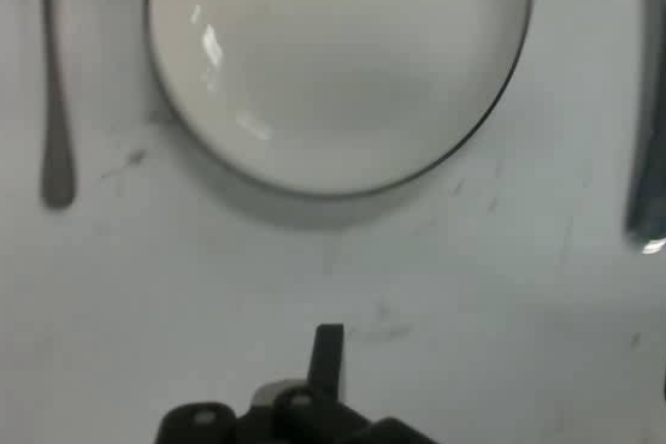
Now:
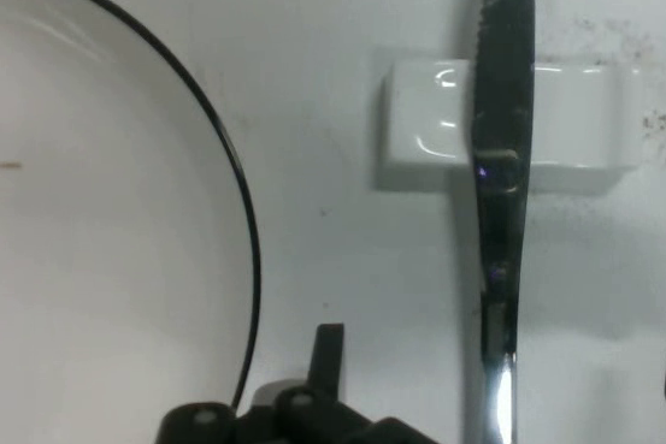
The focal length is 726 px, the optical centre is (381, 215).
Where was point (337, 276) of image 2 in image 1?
[566, 6]
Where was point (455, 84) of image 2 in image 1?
out of view
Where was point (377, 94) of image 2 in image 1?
out of view
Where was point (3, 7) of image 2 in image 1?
out of view
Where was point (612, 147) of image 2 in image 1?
out of view
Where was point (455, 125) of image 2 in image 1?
out of view
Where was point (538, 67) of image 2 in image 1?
out of view
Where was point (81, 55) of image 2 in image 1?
out of view
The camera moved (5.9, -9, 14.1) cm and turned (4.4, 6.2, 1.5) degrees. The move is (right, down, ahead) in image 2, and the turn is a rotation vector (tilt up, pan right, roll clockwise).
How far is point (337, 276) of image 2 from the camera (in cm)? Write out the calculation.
Match in image 1: (566, 6)
Lens distortion: small
With the camera's turn undone = (566, 6) rotated by (-4.4, -6.2, -1.5) degrees = (477, 65)
Shift in y = 65 - 276 = -211 px
Pixels from centre = 65 - 215 = -150 px
Depth = (focal length * move down - pixels from centre * move ahead) / shift = (726 * (-9) - (-150) * 14.1) / (-211) = (-6534 - (-2115)) / (-211) = -4419 / (-211) = 20.9 cm
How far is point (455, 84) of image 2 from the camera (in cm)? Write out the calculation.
Match in image 1: out of view, so can't triangulate
Depth by eye ~ 19.7 cm
